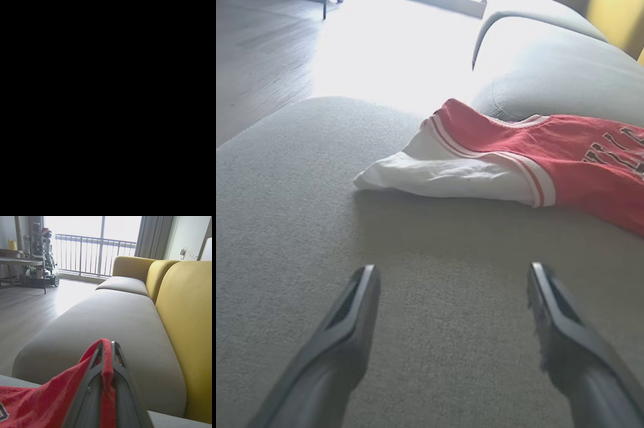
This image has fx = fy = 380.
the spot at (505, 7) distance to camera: 62 inches
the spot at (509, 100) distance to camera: 26 inches
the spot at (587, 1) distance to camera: 86 inches
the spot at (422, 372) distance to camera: 7 inches
